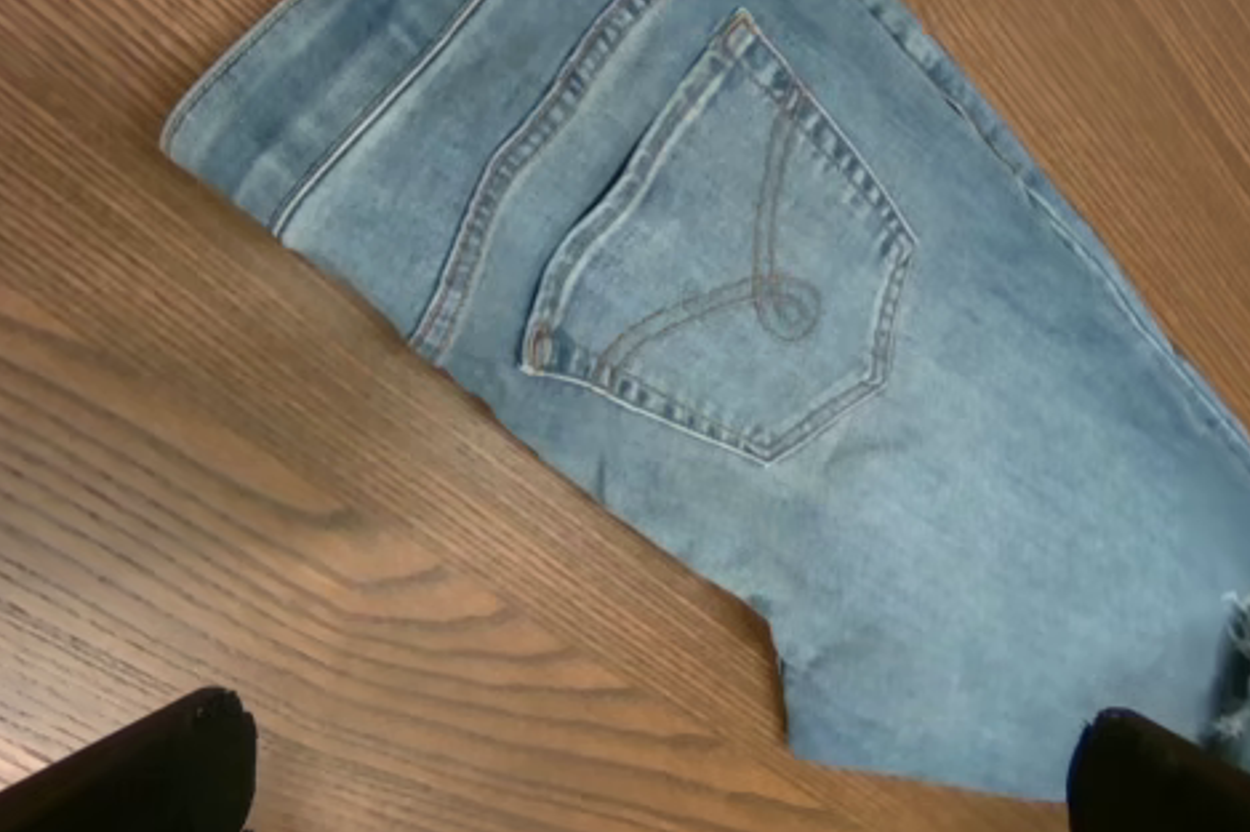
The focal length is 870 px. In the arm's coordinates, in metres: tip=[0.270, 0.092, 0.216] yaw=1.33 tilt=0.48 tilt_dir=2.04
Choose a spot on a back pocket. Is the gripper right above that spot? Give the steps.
Back pocket: at (723, 281)
Going straight down, the gripper lands at: (428, 437)
Offset right in the image ≈ 0.111 m
Offset up in the image ≈ 0.056 m
Image right, in the arm's axes = (cos(yaw), sin(yaw)) = (cos(1.33), sin(1.33)) = (0.238, 0.971)
Image up, in the arm's axes = (-sin(yaw), cos(yaw)) = (-0.971, 0.238)
Move = offset right · image right + offset up · image up = 0.111 · (0.238, 0.971) + 0.056 · (-0.971, 0.238) = (-0.028, 0.121) m
New position = tip + move = (0.270, 0.092) + (-0.028, 0.121) = (0.242, 0.213) m
Distance to move = √((-0.028)² + 0.121²) = 0.124 m
Lined up (within 0.02 m)? 0.124 ≥ 0.02, so no
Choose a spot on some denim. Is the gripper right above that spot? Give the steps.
Denim: at (646, 164)
Going straight down, the gripper lands at: (428, 437)
Offset right in the image ≈ 0.079 m
Offset up in the image ≈ 0.098 m
Image right, in the arm's axes = (cos(yaw), sin(yaw)) = (cos(1.33), sin(1.33)) = (0.238, 0.971)
Image up, in the arm's axes = (-sin(yaw), cos(yaw)) = (-0.971, 0.238)
Move = offset right · image right + offset up · image up = 0.079 · (0.238, 0.971) + 0.098 · (-0.971, 0.238) = (-0.076, 0.100) m
New position = tip + move = (0.270, 0.092) + (-0.076, 0.100) = (0.194, 0.192) m
Distance to move = √((-0.076)² + 0.100²) = 0.126 m
Lined up (within 0.02 m)? 0.126 ≥ 0.02, so no
